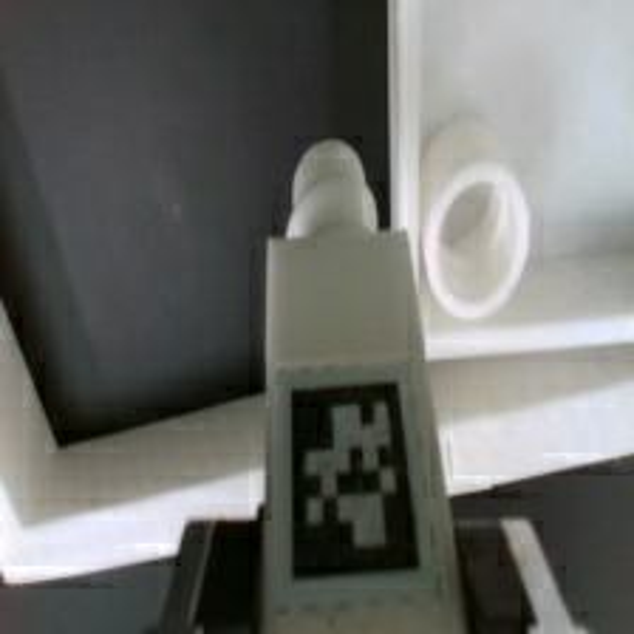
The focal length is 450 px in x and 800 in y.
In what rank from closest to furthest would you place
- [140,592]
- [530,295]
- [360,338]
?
[360,338], [530,295], [140,592]

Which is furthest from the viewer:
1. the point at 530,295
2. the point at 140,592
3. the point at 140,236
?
the point at 140,592

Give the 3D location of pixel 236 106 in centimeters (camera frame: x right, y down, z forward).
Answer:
(-3.2, -4.3, 16.8)

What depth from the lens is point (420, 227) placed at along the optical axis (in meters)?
0.151

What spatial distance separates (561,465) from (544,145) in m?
0.069

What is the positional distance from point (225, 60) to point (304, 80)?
1.14 inches

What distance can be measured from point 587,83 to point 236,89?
125 mm

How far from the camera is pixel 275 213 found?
0.592 ft

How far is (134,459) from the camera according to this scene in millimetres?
205

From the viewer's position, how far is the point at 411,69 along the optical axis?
5.14 inches

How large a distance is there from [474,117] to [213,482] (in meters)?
0.130

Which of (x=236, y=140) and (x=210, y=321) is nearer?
(x=236, y=140)

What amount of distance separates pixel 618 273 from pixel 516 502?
83 millimetres

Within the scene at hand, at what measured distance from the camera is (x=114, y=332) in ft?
0.661

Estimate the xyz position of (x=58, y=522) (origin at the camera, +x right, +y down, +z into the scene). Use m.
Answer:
(-0.116, 0.052, 0.197)

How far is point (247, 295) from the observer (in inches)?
7.57

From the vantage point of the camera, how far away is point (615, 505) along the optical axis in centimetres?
21.8

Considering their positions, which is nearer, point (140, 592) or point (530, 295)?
point (530, 295)

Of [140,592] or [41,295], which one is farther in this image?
[140,592]

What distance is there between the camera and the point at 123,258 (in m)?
0.190

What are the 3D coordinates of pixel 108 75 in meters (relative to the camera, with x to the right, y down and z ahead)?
(-0.079, -0.050, 0.167)

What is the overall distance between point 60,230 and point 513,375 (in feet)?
0.607

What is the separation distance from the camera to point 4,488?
19.3 centimetres
